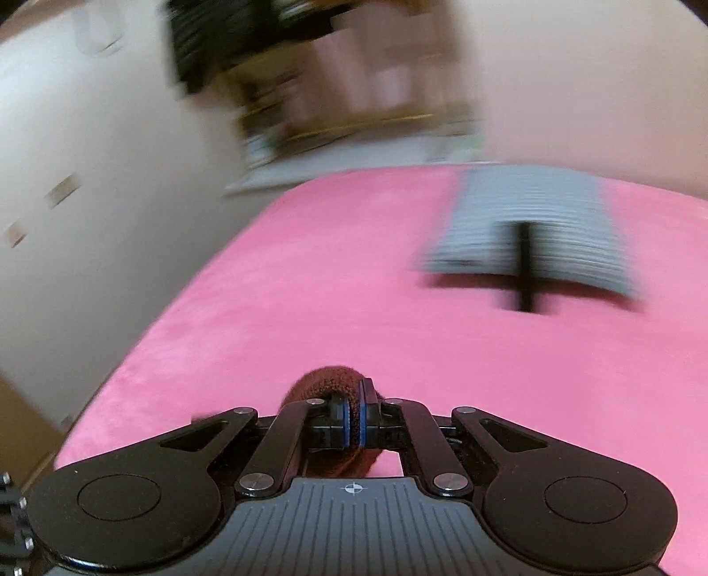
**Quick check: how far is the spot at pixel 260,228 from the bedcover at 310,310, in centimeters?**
55.5 centimeters.

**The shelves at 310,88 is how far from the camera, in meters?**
1.648 meters.

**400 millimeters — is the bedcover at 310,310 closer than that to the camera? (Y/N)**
N.

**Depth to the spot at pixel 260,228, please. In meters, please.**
1.133 meters.

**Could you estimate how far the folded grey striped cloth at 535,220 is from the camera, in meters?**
0.529 meters.

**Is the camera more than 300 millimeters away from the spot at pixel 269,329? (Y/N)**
Y.

